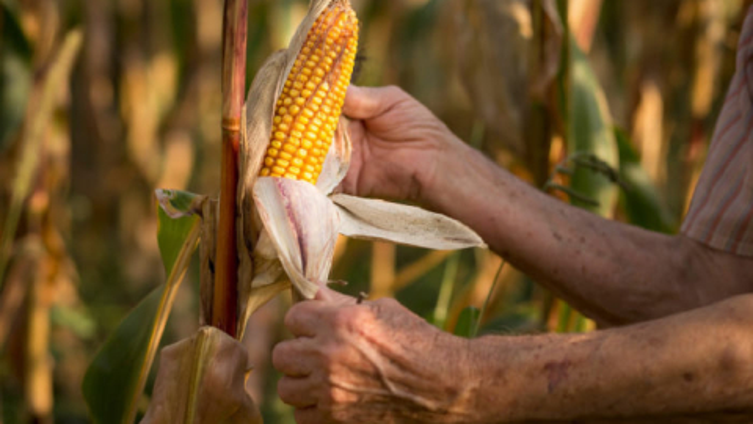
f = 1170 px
true width of the narrow green leaf at <590, 135> (metres)	0.040
the papery husk at <402, 225> real width (metres)	0.025
